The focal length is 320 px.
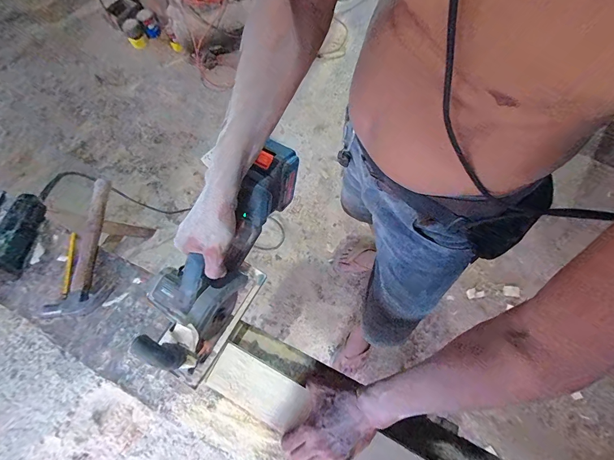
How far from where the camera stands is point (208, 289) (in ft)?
1.637

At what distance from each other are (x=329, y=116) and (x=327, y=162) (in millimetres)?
249

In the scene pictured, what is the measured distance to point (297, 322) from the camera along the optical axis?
1301 millimetres

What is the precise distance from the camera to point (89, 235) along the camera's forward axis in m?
0.726

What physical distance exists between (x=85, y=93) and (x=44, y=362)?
4.640 feet

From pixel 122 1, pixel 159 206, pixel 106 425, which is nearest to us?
pixel 106 425

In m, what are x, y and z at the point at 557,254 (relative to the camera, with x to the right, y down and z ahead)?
(1.004, 0.099, 1.273)

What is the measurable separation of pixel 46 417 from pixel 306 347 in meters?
0.998

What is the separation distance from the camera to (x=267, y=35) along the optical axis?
0.371 metres

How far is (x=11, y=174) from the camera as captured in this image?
157.0 centimetres

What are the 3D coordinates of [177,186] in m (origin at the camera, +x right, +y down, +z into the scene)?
(-0.635, -0.212, 1.554)

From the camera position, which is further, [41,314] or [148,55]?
[148,55]

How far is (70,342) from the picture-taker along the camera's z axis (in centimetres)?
65.9

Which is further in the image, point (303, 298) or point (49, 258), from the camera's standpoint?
point (303, 298)

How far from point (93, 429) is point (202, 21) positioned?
1.879m

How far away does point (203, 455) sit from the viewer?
3.745 feet

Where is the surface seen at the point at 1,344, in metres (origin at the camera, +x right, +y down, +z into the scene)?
(-1.235, 0.463, 1.283)

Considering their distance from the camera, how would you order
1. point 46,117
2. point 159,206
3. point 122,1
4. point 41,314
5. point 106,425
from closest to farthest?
point 41,314 → point 106,425 → point 159,206 → point 46,117 → point 122,1

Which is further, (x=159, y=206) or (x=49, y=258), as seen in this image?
(x=159, y=206)

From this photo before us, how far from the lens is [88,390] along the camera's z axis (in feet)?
3.997

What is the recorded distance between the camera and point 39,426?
1168 millimetres

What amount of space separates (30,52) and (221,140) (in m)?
2.298

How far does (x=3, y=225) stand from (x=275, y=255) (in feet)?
2.896
